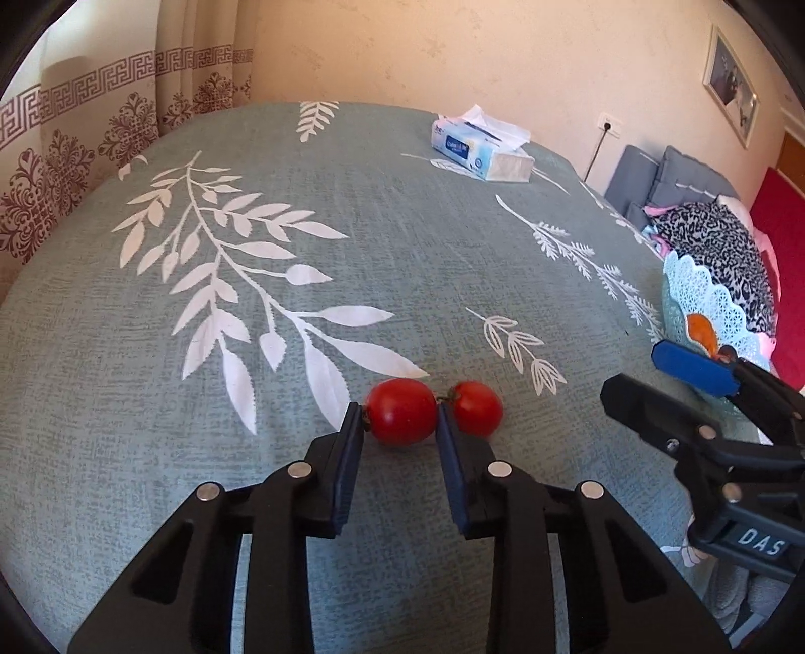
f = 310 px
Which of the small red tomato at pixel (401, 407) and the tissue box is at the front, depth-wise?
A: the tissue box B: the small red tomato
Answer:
B
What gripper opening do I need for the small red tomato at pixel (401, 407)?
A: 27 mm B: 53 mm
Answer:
A
